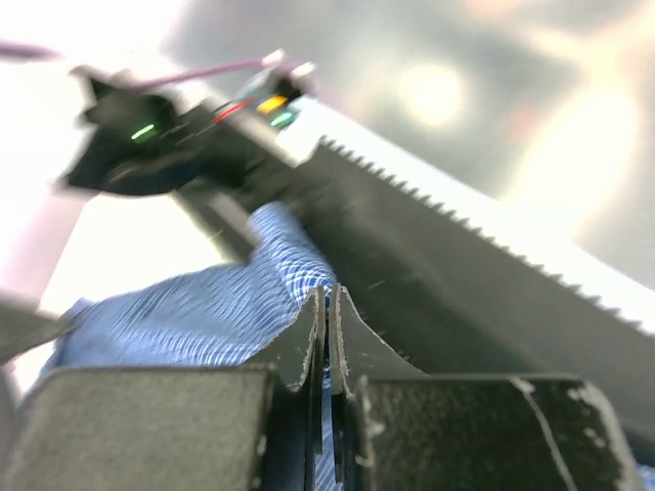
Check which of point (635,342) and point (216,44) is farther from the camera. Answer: Point (216,44).
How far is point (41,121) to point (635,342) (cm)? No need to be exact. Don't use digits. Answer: Thirty-six centimetres.
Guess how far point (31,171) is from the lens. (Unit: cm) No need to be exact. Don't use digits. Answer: Twenty-six centimetres.
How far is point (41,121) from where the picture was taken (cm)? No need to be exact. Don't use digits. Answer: Twenty-four centimetres.
